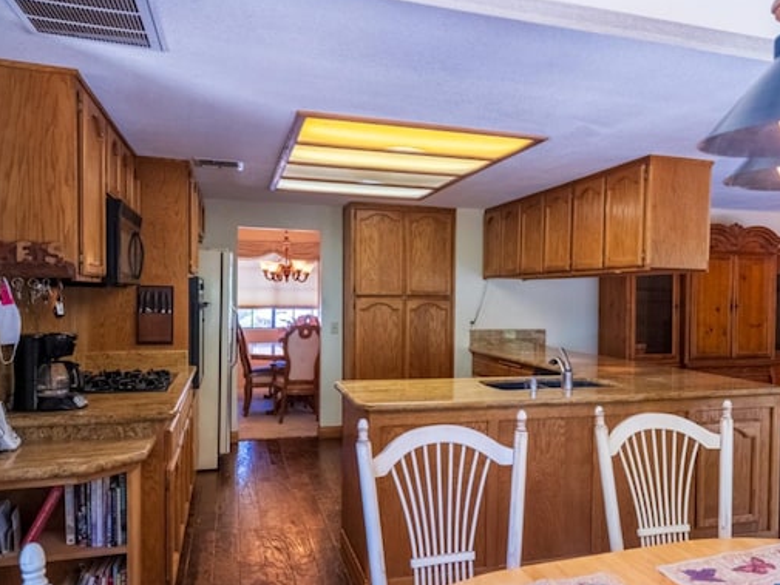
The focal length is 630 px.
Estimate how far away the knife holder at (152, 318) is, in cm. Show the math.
Opposite edges: (155, 285), (154, 345)
Physical size ≈ 35.4 cm
Size in pixels = √((155 - 154)² + (345 - 285)²) = 60 px
Depth = focal length · physical size / size in pixels = 630 · 35.4 / 60 = 371.7 cm
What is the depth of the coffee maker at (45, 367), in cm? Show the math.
Opposite edges: (50, 332), (50, 410)
Physical size ≈ 30.7 cm
Size in pixels = 410 - 332 = 78 px
Depth = focal length · physical size / size in pixels = 630 · 30.7 / 78 = 248.0 cm
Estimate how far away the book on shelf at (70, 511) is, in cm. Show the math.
Opposite edges: (68, 485), (70, 545)
Physical size ≈ 20.8 cm
Size in pixels = √((70 - 68)² + (545 - 485)²) = 60 px
Depth = focal length · physical size / size in pixels = 630 · 20.8 / 60 = 218.4 cm
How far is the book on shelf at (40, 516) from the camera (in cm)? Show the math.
Opposite edges: (59, 486), (27, 544)
Physical size ≈ 22.6 cm
Size in pixels = √((59 - 27)² + (544 - 486)²) = 66 px
Depth = focal length · physical size / size in pixels = 630 · 22.6 / 66 = 215.7 cm
